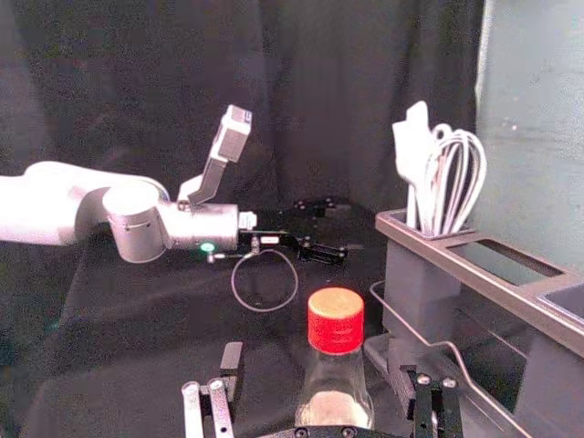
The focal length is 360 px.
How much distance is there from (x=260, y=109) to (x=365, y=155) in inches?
11.56

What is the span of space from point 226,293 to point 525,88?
73.6 cm

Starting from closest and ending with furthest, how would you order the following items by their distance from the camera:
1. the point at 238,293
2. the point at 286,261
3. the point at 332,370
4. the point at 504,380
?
the point at 332,370
the point at 504,380
the point at 238,293
the point at 286,261

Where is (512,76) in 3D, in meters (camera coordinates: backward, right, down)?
(-0.771, 0.479, -0.312)

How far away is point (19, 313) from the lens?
33.57 inches

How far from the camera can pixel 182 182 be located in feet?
2.737

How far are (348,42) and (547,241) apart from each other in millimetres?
615

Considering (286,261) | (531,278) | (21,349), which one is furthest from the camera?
(21,349)

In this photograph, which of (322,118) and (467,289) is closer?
(467,289)

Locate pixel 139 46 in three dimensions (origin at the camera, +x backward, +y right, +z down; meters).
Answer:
(-0.710, -0.303, -0.345)

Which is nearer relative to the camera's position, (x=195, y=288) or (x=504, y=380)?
(x=504, y=380)

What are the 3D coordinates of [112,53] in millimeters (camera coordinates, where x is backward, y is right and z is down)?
(-704, -353, -329)

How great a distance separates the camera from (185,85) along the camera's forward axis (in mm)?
756

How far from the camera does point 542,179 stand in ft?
2.456

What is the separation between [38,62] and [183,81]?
0.268 meters

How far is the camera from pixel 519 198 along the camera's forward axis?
0.803 meters

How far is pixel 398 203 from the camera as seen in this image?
0.963 metres

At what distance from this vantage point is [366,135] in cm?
90.1

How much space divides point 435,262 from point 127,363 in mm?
334

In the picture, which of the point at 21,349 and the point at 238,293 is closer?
the point at 238,293

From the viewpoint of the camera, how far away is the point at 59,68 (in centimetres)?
69.3

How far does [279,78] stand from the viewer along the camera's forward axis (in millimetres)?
809

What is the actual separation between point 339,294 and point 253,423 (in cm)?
19.7
